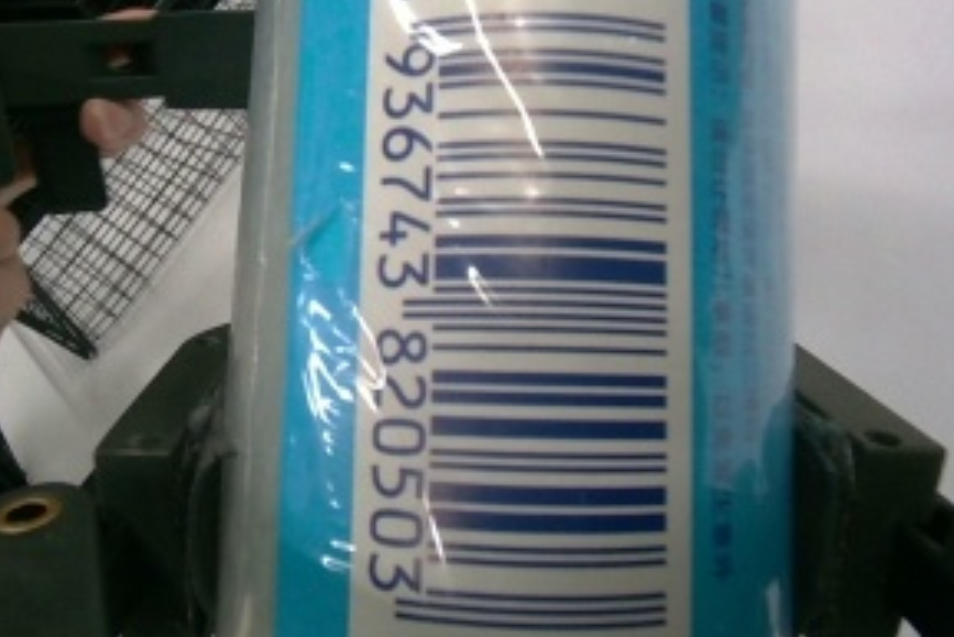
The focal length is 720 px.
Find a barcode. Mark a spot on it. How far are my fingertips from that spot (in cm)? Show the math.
Where the fingertips would meet: at (474, 368), depth: about 11.2 cm
Barcode: at (523, 513), depth: about 5.1 cm
Forward = object depth - fingertip depth = 5.1 - 11.2 = -6.1 cm
Right of the fingertips: about -0.1 cm
Down from the fingertips: about 0.7 cm
Distance = sqrt(forward^2 + right^2 + down^2) = sqrt((-6.1)^2 + (-0.1)^2 + 0.7^2) = 6.1 cm
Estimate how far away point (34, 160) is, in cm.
19.1
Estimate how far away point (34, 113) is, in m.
0.183
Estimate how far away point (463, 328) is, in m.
0.050
